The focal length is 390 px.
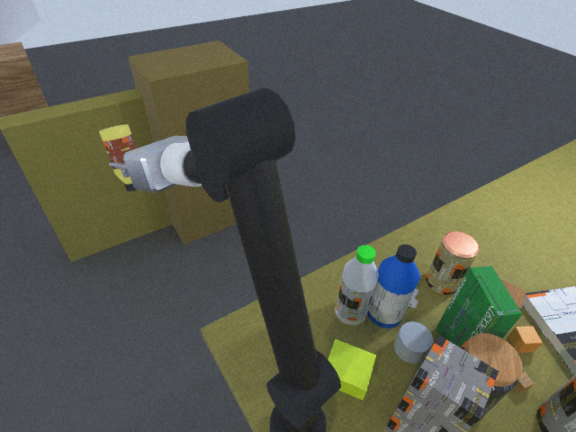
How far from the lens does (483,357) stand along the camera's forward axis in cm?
52.8

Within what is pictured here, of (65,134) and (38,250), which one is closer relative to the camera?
(65,134)

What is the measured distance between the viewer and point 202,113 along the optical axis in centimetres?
29.2

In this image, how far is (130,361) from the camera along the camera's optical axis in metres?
1.515

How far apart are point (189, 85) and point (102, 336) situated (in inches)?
42.17

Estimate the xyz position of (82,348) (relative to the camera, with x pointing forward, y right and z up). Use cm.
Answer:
(154.6, -82.1, -53.0)

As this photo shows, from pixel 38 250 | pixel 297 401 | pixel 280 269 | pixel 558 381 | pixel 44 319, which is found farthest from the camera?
pixel 38 250

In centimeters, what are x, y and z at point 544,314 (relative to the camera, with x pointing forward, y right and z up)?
(72.7, 48.1, -18.5)

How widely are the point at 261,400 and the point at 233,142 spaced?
1.563 feet

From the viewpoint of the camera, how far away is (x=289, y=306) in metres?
0.389

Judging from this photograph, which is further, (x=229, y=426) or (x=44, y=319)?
(x=44, y=319)

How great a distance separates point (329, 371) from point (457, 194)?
2.149m

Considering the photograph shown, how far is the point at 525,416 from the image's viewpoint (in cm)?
61.3

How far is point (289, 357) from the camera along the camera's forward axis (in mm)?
422

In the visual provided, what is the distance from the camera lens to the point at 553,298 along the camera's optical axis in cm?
75.5

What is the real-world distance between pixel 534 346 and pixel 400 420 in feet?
1.023

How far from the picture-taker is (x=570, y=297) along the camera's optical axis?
758 millimetres
